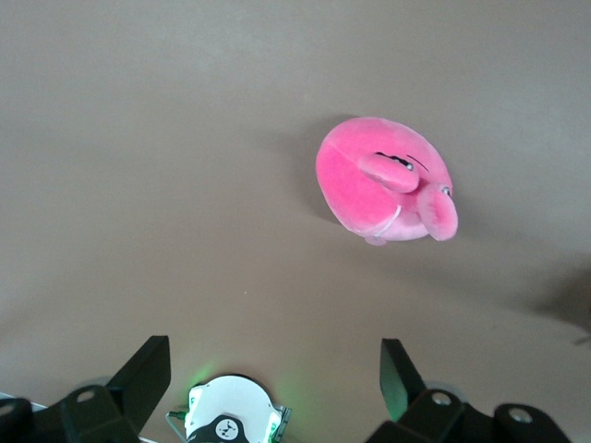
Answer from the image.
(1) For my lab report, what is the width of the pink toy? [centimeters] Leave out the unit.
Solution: 16.4
